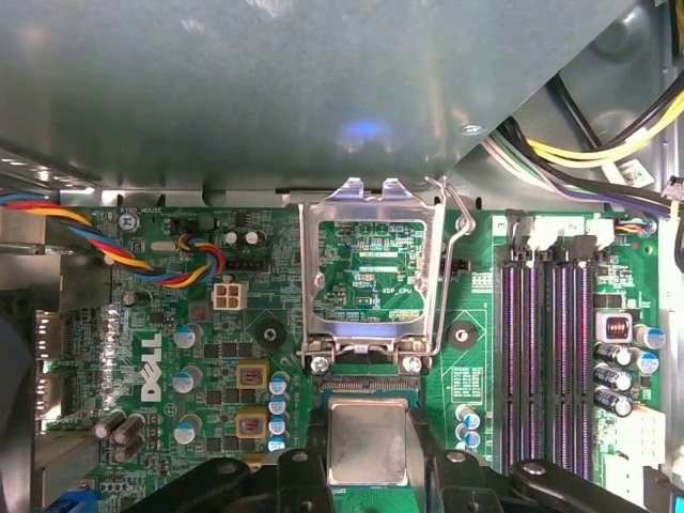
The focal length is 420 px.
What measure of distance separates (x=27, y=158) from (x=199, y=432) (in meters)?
0.11

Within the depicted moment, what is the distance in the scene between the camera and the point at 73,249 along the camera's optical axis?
0.494 ft

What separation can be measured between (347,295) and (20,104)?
0.377 feet

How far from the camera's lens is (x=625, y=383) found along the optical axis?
0.15 m

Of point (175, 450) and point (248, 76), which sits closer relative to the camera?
point (248, 76)

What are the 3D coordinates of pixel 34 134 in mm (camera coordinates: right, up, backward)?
(-79, 33, -107)

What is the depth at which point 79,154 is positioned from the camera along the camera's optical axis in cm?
12.4

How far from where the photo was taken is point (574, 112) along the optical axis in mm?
175

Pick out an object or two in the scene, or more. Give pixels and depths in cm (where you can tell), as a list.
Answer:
- green motherboard (470, 369): 16.7 cm
- thin wire lever (445, 280)
- open socket (369, 385): 16.0 cm
- cpu (369, 444): 15.6 cm

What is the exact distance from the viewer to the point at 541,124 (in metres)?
0.18

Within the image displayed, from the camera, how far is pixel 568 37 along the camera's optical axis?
0.06m

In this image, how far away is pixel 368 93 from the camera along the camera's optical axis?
0.08 metres

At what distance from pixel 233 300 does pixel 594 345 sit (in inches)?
5.58

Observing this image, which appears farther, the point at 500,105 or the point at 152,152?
the point at 152,152

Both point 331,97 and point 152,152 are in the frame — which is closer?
point 331,97

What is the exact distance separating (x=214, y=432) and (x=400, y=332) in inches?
3.23

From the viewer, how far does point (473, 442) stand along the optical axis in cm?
16.2

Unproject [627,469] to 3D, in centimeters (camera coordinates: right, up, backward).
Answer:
(10.9, -7.9, -16.0)
